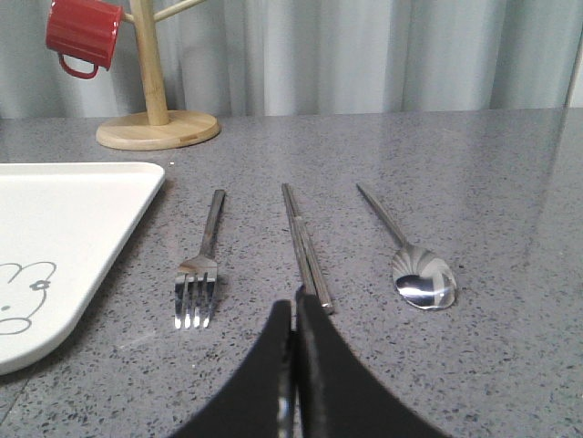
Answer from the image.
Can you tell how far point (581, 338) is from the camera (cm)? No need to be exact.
roughly 23 centimeters
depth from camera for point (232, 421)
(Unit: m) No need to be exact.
roughly 0.07 meters
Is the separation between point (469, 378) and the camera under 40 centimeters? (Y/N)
Y
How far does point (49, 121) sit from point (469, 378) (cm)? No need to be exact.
roughly 62 centimeters
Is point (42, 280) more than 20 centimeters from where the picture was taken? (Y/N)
Y
